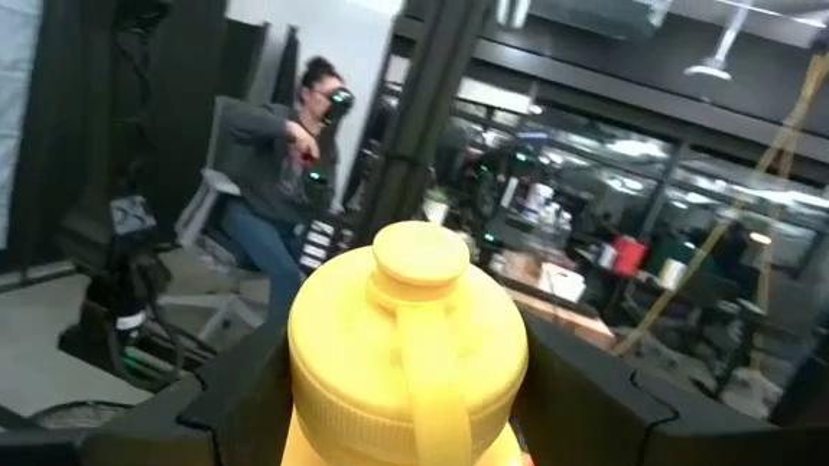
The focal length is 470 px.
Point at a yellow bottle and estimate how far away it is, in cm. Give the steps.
Pixel: (406, 333)
Edges: (293, 370), (523, 372)
Apparent size = √((523 − 293)² + (372 − 370)²) = 230 px
Physical size ≈ 4.2 cm
Depth = focal length × physical size / apparent size = 470 × 4.2 / 230 = 8.6 cm
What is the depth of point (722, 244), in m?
3.865
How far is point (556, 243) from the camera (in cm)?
210.7
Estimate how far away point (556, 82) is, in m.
3.987
